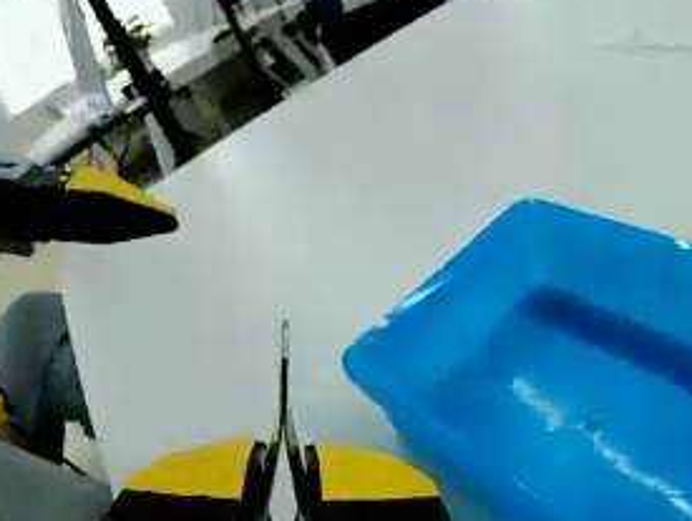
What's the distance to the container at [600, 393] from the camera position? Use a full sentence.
Looking through the camera, the container at [600, 393] is about 20.6cm away.
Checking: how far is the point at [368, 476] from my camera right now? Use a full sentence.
The point at [368, 476] is at a depth of 9.3cm.
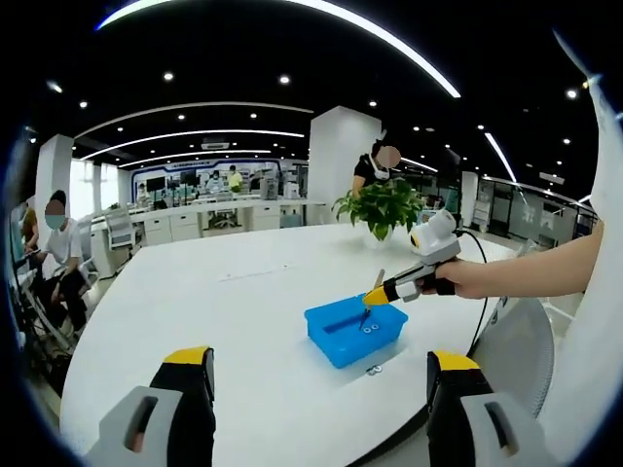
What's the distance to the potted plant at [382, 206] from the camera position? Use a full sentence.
Looking through the camera, the potted plant at [382, 206] is about 77.5cm away.
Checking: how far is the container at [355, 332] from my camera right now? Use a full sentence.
The container at [355, 332] is at a depth of 38.8cm.
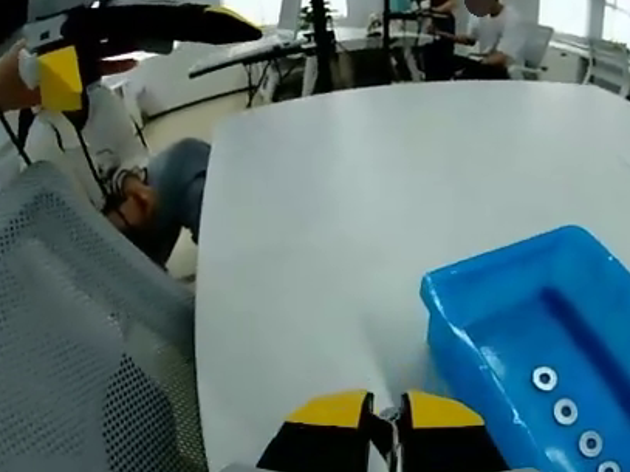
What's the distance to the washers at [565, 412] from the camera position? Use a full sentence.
Looking through the camera, the washers at [565, 412] is about 11.8cm away.
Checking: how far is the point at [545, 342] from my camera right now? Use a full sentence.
The point at [545, 342] is at a depth of 15.5cm.
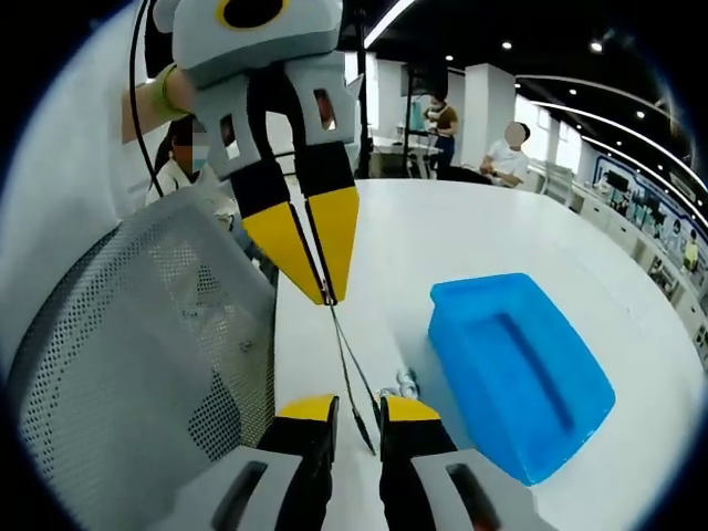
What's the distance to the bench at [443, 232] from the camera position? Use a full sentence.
Looking through the camera, the bench at [443, 232] is about 38.2cm away.
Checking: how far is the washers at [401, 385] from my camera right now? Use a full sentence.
The washers at [401, 385] is at a depth of 17.1cm.
